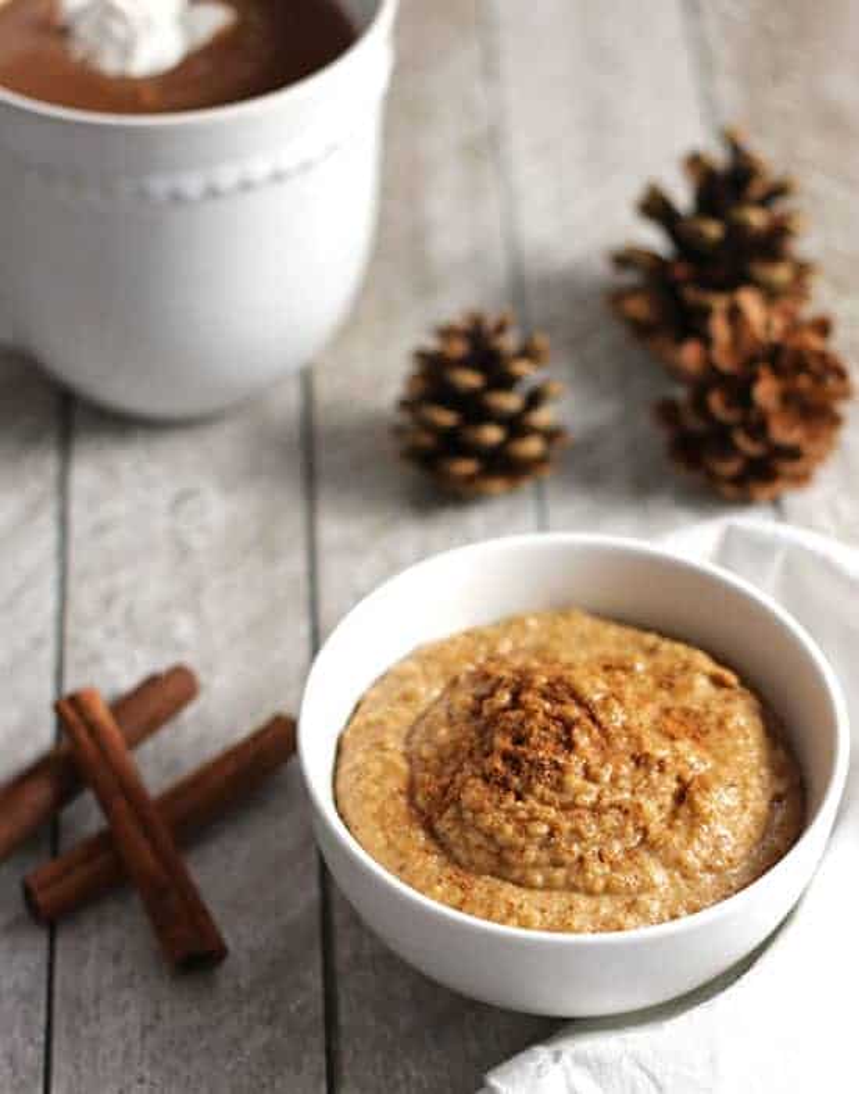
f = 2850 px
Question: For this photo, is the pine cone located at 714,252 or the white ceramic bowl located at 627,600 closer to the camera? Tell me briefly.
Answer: the white ceramic bowl

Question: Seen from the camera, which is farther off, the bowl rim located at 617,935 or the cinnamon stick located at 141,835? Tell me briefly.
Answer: That's the cinnamon stick.

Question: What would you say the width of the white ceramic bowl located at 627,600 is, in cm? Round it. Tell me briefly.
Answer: I'd say 11 cm.

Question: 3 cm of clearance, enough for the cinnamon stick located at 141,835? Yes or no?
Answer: Yes.

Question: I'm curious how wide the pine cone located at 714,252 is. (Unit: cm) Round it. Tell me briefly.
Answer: Somewhere near 5 cm.

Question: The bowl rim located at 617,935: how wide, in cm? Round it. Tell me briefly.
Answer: That'd be about 11 cm.

